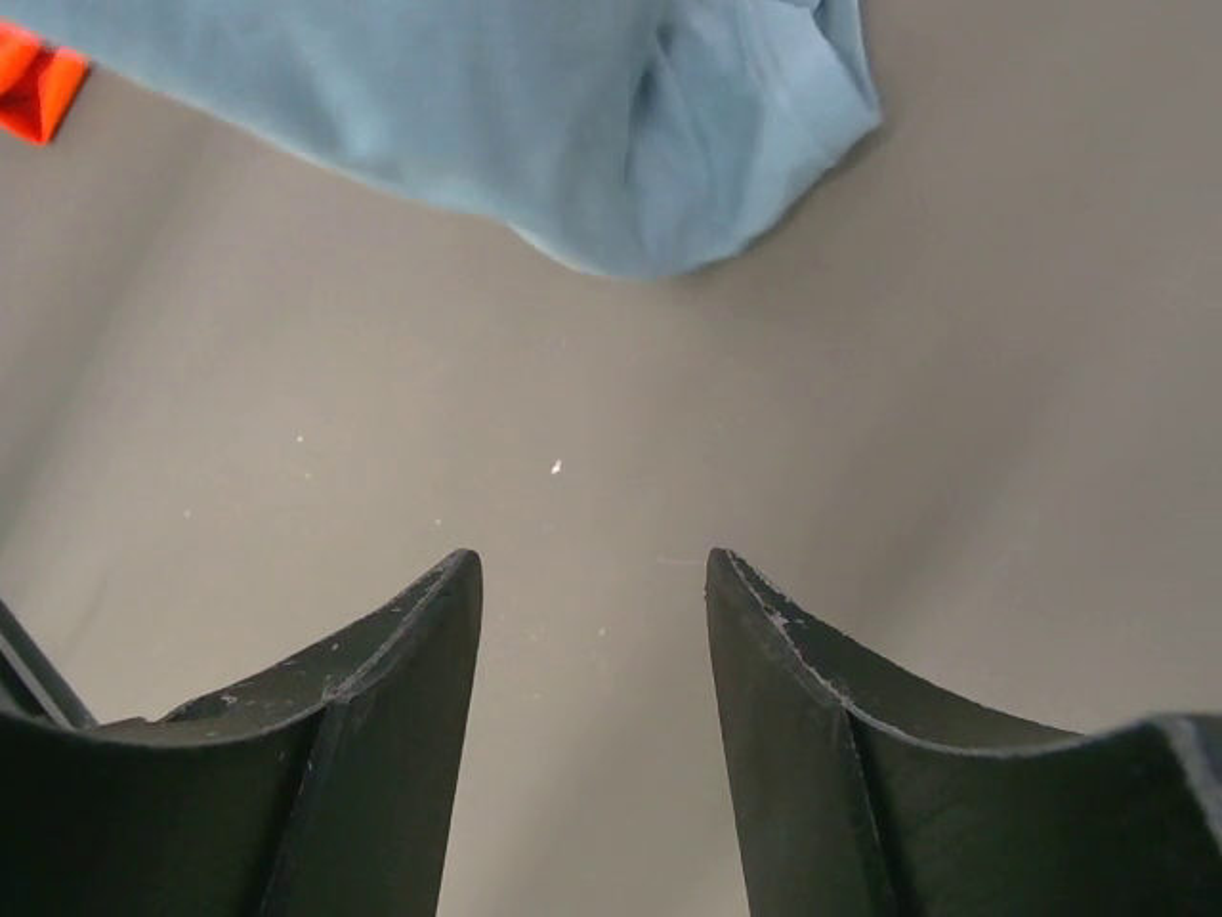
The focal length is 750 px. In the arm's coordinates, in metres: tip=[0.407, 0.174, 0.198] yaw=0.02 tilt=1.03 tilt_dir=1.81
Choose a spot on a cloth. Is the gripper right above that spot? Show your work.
Cloth: pixel (638, 134)
Spot straight below the gripper: (739, 560)
Offset right in the image ≈ -0.030 m
Offset up in the image ≈ 0.171 m
Image right, in the arm's axes = (cos(yaw), sin(yaw)) = (cos(0.02), sin(0.02)) = (1.000, 0.020)
Image up, in the arm's axes = (-sin(yaw), cos(yaw)) = (-0.020, 1.000)
Move = offset right × image right + offset up × image up = -0.030 × (1.000, 0.020) + 0.171 × (-0.020, 1.000) = (-0.033, 0.170) m
New position = tip + move = (0.407, 0.174) + (-0.033, 0.170) = (0.374, 0.344) m
Length of the move = √((-0.033)² + 0.170²) = 0.173 m
Lined up (within 0.02 m)? 0.173 ≥ 0.02, so no
